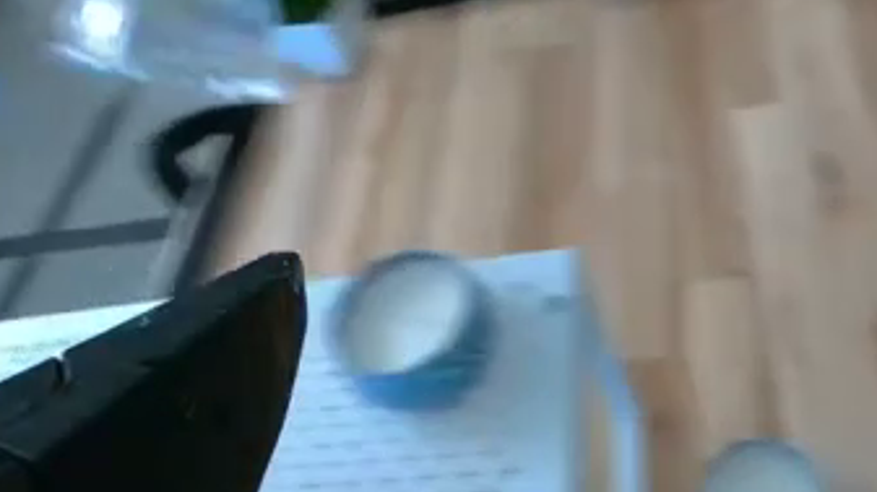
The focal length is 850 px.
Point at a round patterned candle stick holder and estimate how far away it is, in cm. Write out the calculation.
Position in the image: (415, 316)
Endpoints: (334, 331), (490, 331)
Apparent size = 490 − 334 = 156 px
Actual size ≈ 6.1 cm
Distance = focal length × actual size / apparent size = 850 × 6.1 / 156 = 33.2 cm
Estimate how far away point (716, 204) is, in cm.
55.9
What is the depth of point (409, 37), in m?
0.792
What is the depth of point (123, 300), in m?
1.931
